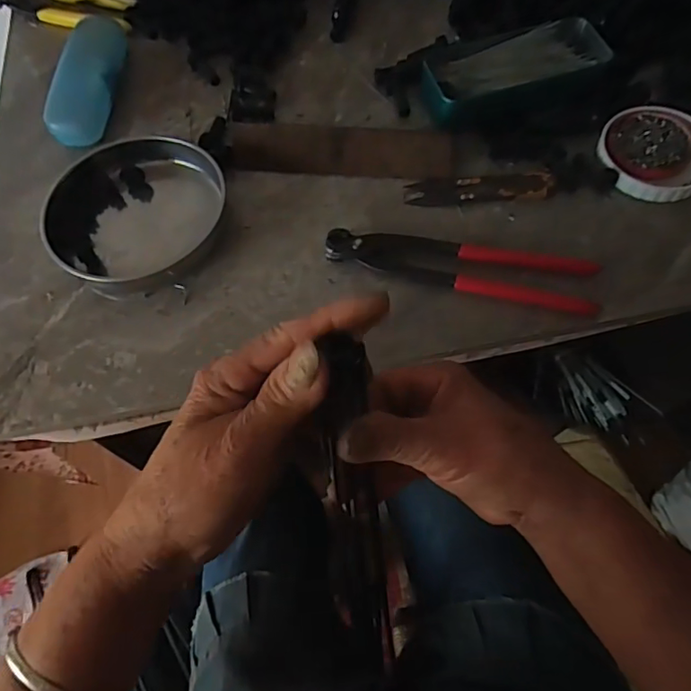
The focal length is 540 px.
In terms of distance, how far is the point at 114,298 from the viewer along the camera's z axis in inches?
16.68

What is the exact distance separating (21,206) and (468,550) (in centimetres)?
49.6

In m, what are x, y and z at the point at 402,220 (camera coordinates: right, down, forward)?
(0.046, -0.100, 0.436)

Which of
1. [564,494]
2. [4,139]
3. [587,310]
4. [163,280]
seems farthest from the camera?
[4,139]

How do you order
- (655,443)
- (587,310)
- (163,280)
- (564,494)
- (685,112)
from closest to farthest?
(564,494), (587,310), (163,280), (685,112), (655,443)

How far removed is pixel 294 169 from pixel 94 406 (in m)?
0.251

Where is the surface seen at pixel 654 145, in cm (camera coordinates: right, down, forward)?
(25.6, -16.5, 44.9)

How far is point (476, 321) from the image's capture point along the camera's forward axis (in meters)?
0.389

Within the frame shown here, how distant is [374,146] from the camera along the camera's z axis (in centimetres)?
45.3

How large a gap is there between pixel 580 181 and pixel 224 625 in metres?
0.489

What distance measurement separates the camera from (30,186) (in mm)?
474

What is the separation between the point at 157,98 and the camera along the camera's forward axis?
523 millimetres

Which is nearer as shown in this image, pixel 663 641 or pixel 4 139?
pixel 663 641

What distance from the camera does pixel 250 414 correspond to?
23.0 cm

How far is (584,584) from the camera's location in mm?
275

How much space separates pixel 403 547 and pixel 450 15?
1.719 feet

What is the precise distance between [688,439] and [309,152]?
95.8 centimetres

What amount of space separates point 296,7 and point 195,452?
0.521m

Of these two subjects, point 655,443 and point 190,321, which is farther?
point 655,443

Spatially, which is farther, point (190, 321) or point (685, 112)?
point (685, 112)

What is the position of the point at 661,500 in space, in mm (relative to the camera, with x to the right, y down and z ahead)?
(631, 309, 1085)

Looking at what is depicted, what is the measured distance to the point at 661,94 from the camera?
479mm

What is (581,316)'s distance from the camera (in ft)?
1.251
